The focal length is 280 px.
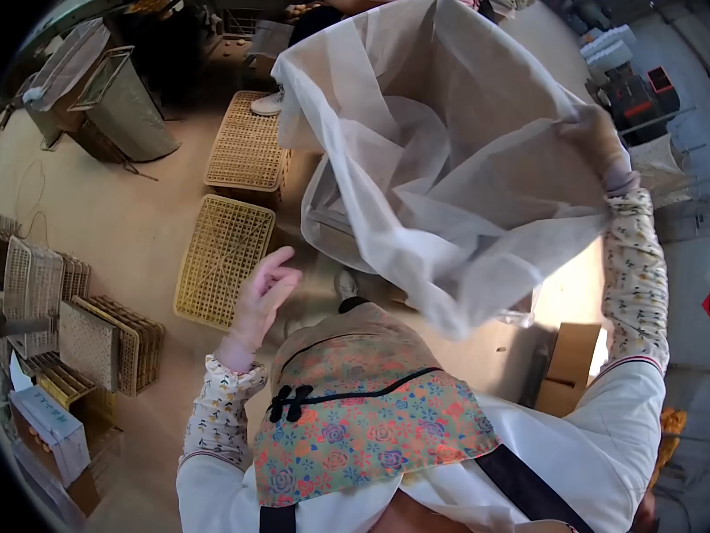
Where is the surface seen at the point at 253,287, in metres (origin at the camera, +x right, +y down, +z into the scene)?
(-0.136, 0.028, 0.347)

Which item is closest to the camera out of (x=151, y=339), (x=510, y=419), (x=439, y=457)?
(x=439, y=457)

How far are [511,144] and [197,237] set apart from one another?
3.770 ft

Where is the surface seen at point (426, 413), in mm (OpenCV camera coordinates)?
(68, 145, 235)

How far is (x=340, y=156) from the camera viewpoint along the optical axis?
10.68 inches

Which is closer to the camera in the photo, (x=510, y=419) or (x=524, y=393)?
(x=510, y=419)

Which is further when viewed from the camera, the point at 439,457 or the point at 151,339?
the point at 151,339

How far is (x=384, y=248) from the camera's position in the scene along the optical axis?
0.902ft

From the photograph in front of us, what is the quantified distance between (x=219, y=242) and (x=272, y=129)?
571 mm

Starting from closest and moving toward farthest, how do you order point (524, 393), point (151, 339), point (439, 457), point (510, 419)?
point (439, 457) < point (510, 419) < point (151, 339) < point (524, 393)

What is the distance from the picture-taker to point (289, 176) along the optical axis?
1337 mm

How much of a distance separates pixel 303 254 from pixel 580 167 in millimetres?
1360

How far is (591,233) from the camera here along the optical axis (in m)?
0.237

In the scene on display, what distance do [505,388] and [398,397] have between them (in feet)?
6.691

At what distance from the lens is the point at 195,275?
1.029m

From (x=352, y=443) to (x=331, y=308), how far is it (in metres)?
1.216

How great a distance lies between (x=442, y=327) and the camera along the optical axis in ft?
0.874

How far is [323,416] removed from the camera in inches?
9.51

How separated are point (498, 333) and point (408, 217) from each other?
156.3 cm

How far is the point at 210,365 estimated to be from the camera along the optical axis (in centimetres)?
30.8

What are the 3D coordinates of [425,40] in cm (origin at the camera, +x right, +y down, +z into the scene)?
(11.8, -42.2, 36.9)

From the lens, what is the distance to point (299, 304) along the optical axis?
1.331 metres
